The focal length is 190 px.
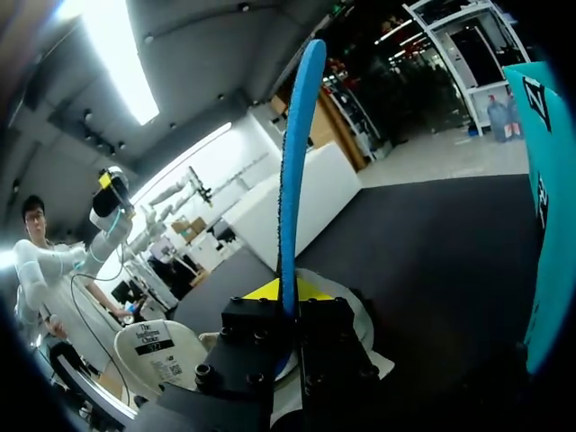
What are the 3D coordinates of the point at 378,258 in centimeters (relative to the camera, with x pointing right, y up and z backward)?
(12.3, -6.5, -23.9)

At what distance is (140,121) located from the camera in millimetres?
1652

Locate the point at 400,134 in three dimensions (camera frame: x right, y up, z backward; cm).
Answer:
(229.4, 161.0, -324.4)

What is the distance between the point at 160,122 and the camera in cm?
323.8

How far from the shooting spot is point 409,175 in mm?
1929

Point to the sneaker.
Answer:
(359, 318)

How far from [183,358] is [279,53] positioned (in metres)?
4.381

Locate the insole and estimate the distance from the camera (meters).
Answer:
[294,170], 0.076 meters

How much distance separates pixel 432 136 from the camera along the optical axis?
2272mm

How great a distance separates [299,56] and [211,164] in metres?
3.262

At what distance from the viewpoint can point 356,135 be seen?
10.011 feet

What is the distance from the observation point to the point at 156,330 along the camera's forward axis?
0.106m

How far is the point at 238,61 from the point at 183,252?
456.6 cm

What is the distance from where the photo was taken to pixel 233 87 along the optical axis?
4119mm

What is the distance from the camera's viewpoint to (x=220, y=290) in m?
0.489

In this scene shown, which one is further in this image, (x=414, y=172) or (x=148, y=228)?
(x=414, y=172)

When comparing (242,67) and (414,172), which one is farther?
(242,67)

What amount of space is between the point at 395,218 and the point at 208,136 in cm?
495.6

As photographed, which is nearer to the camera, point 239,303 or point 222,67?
point 239,303
